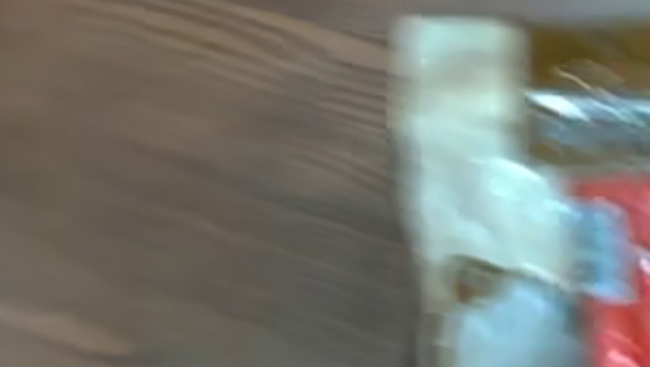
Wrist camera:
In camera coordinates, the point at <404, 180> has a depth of 30 centimeters.
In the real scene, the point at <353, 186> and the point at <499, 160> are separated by 7 centimeters, point to point.
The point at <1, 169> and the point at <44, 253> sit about 5 centimeters from each other.
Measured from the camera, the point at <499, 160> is 27 centimeters away.
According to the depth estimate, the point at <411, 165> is 30 centimeters from the camera.
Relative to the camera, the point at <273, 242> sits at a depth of 31 centimeters.
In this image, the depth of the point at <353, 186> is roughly 30 centimeters.
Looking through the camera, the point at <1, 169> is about 34 centimeters away.
